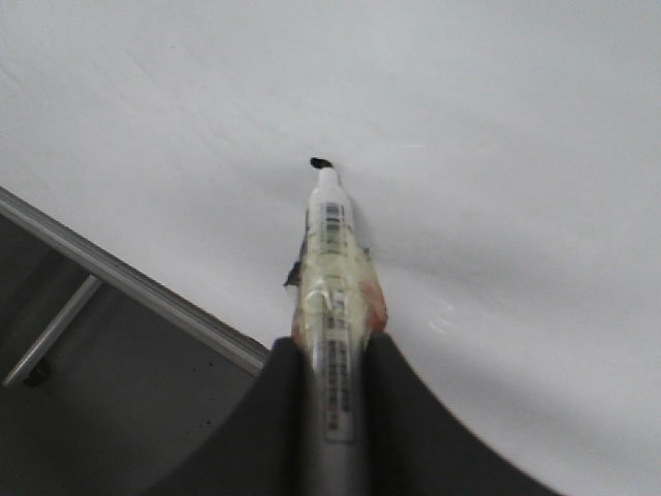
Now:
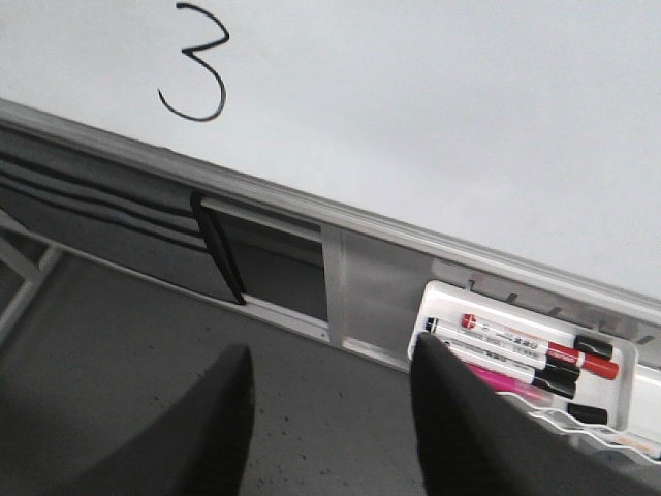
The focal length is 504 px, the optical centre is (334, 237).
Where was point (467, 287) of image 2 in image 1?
out of view
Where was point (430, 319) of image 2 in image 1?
out of view
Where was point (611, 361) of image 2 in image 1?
out of view
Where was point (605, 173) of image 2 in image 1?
out of view
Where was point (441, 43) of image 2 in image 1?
out of view
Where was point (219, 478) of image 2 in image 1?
on the gripper
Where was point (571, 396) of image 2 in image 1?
out of view
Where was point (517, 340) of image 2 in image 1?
out of view
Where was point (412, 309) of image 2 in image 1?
out of view
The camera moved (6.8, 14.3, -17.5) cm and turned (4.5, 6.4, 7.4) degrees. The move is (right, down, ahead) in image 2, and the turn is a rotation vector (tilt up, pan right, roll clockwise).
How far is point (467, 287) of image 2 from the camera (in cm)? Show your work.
In image 1: out of view, so can't triangulate
Depth ≈ 49.2 cm
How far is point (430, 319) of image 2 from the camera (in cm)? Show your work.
In image 1: out of view, so can't triangulate
Depth ≈ 49.3 cm
